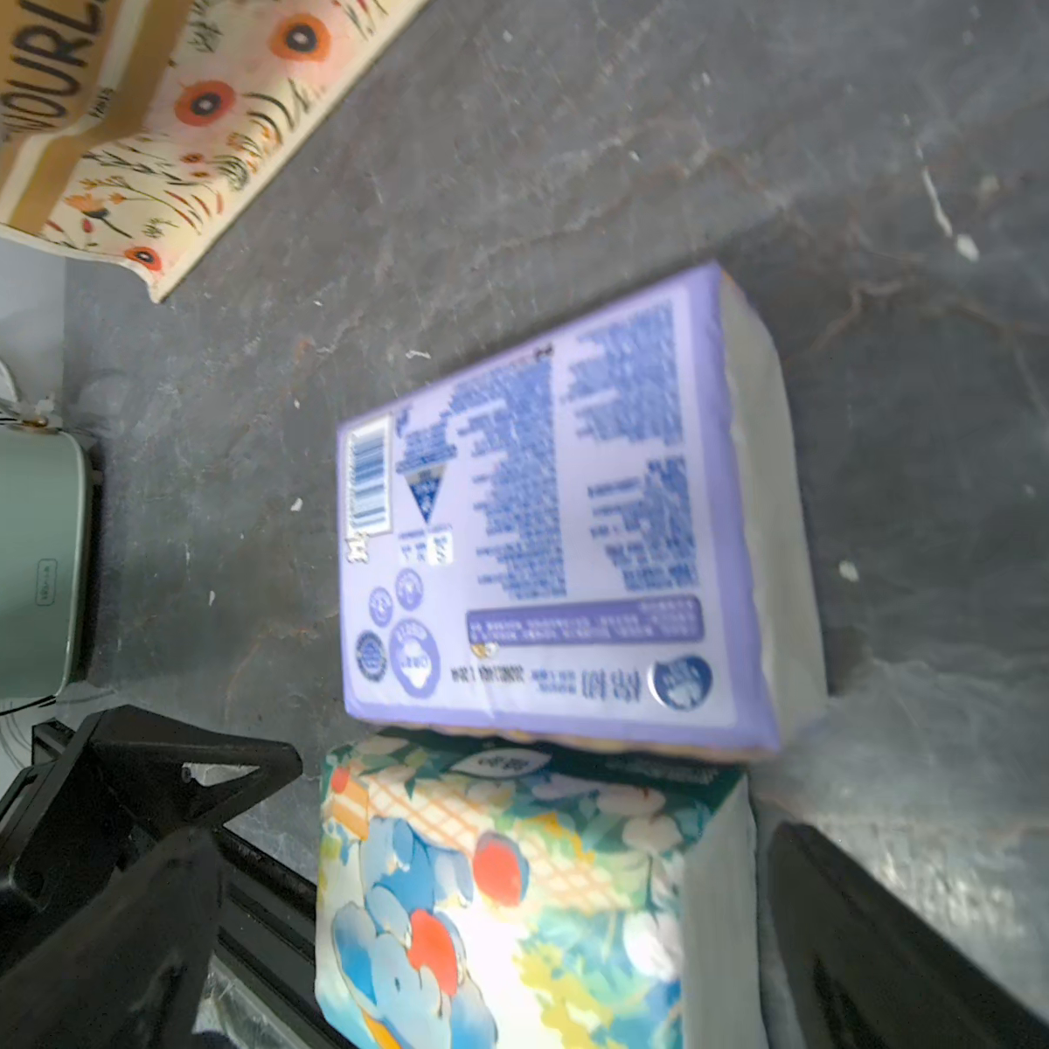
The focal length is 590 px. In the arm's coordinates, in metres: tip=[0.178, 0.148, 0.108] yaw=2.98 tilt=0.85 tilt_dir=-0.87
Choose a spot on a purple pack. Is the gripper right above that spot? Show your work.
Purple pack: at (576, 577)
Spot straight below the gripper: (726, 719)
Error right in the picture ≈ -0.013 m
Error up in the picture ≈ 0.040 m
Picture right, in the arm's axes = (cos(yaw), sin(yaw)) = (cos(2.98), sin(2.98)) = (-0.987, 0.161)
Picture up, in the arm's axes = (-sin(yaw), cos(yaw)) = (-0.161, -0.987)
Move = error right · picture right + error up · picture up = -0.013 · (-0.987, 0.161) + 0.040 · (-0.161, -0.987) = (0.006, -0.042) m
New position = tip + move = (0.178, 0.148) + (0.006, -0.042) = (0.184, 0.106) m
Distance to move = √(0.006² + (-0.042)²) = 0.042 m
Lined up (within 0.02 m)? 0.042 ≥ 0.02, so no
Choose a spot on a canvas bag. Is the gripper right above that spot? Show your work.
Canvas bag: at (98, 125)
Spot straight below the gripper: (726, 719)
Error right in the picture ≈ -0.282 m
Error up in the picture ≈ 0.248 m
Picture right, in the arm's axes = (cos(yaw), sin(yaw)) = (cos(2.98), sin(2.98)) = (-0.987, 0.161)
Picture up, in the arm's axes = (-sin(yaw), cos(yaw)) = (-0.161, -0.987)
Move = error right · picture right + error up · picture up = -0.282 · (-0.987, 0.161) + 0.248 · (-0.161, -0.987) = (0.238, -0.290) m
New position = tip + move = (0.178, 0.148) + (0.238, -0.290) = (0.416, -0.142) m
Distance to move = √(0.238² + (-0.290)²) = 0.375 m
Lined up (within 0.02 m)? 0.375 ≥ 0.02, so no
